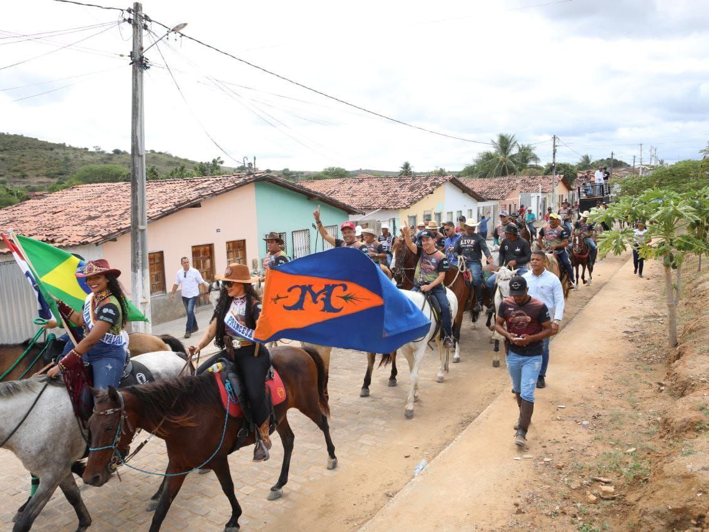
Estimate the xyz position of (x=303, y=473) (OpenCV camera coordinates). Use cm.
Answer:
(-58, 237, 586)

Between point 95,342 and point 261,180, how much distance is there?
13.5m

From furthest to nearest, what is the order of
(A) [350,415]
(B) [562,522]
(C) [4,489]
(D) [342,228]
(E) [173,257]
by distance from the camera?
(E) [173,257]
(D) [342,228]
(A) [350,415]
(C) [4,489]
(B) [562,522]

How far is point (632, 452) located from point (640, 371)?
3145 millimetres

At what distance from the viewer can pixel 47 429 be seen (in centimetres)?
454

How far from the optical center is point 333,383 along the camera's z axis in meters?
9.03

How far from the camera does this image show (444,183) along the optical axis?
3131 cm

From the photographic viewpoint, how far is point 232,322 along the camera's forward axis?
491cm

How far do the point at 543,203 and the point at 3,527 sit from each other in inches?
1880

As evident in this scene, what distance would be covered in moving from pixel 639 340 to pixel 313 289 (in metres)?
7.67

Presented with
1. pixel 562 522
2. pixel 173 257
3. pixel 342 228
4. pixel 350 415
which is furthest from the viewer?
pixel 173 257

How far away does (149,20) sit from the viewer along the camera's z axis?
1051 cm

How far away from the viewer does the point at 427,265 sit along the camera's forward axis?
8.66m

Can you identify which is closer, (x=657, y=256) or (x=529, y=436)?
(x=529, y=436)

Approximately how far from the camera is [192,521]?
501 cm

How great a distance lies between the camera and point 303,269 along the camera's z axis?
5.14m

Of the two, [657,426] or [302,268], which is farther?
[657,426]

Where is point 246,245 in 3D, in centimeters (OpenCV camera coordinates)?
(-371, -71, 1764)

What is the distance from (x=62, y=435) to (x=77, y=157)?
74327 mm

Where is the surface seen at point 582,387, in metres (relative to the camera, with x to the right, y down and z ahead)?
(3.39, 1.81, 7.67)

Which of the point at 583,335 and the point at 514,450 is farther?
the point at 583,335

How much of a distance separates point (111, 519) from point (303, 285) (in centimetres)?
303

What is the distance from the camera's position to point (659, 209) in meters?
8.05
